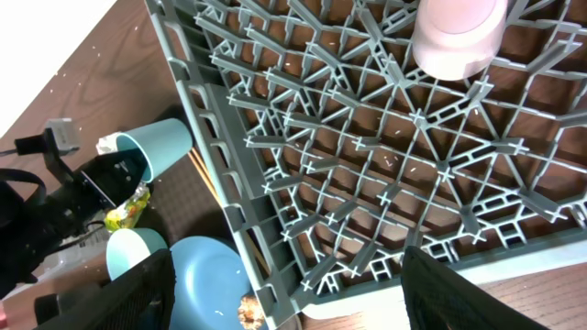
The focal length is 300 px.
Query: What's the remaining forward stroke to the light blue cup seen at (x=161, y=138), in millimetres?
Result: Close to 308 mm.
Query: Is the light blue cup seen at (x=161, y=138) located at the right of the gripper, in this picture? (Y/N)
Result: N
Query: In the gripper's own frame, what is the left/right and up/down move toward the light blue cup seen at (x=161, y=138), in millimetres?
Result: Move 177 mm to the left and 66 mm down.
